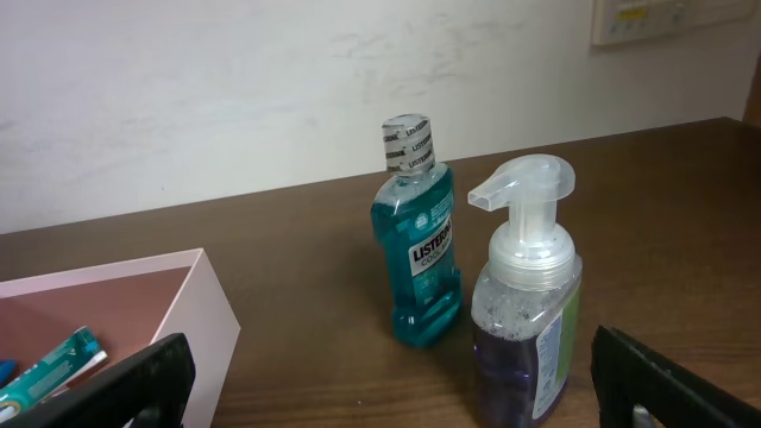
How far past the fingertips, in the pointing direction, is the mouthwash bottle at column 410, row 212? 6.2 in forward.
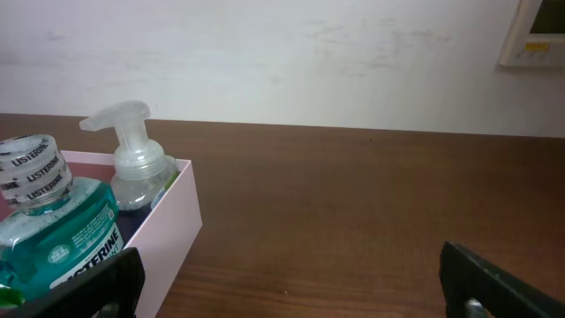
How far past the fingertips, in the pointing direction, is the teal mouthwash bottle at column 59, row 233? 2.4 in forward.
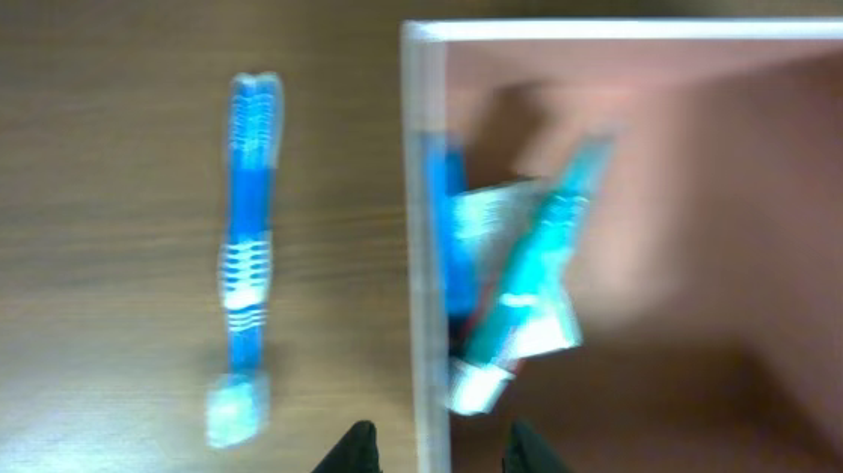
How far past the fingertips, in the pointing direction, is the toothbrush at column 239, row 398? 5.2 in forward.
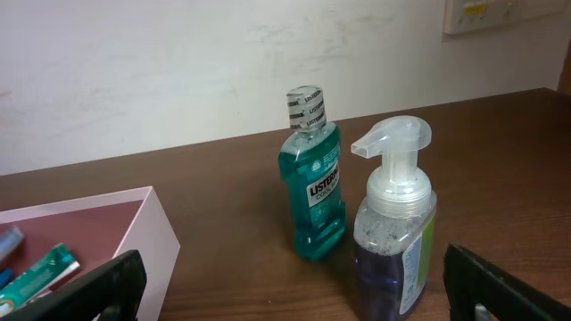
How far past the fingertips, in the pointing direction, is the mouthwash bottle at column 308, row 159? 6.2 in forward.
